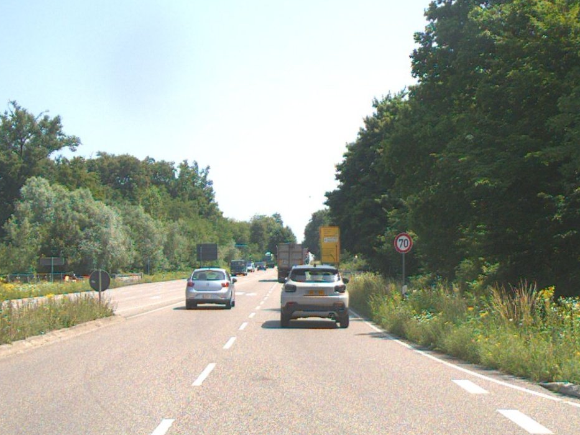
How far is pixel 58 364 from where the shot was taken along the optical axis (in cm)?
1578

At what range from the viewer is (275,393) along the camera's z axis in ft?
40.7

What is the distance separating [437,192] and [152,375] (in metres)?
22.6

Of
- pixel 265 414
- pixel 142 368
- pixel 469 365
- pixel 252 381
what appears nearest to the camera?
pixel 265 414

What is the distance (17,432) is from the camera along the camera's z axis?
30.6 feet

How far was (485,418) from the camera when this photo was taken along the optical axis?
10.5m

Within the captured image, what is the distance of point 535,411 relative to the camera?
36.3 ft

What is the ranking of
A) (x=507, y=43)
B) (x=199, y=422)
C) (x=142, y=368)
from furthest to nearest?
(x=507, y=43) > (x=142, y=368) > (x=199, y=422)

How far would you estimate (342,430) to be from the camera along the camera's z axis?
962 centimetres

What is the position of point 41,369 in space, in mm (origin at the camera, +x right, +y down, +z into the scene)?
(-3692, 2155, 14958)

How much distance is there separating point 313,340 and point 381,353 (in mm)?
3275

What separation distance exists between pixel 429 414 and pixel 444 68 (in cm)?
2758

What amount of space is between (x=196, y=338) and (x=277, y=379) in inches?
309

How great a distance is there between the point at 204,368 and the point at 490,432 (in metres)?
6.73

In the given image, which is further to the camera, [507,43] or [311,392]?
[507,43]

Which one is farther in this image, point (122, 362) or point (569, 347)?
point (122, 362)

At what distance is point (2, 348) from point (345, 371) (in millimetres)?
6113

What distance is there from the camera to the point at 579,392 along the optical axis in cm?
1217

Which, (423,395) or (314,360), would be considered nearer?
(423,395)

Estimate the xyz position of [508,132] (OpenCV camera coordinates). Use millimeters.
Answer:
(6670, -2491, 30636)

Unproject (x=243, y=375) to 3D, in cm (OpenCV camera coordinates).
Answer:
(-67, 218, 1449)

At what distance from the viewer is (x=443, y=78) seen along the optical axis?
121 ft

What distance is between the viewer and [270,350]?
1867 centimetres
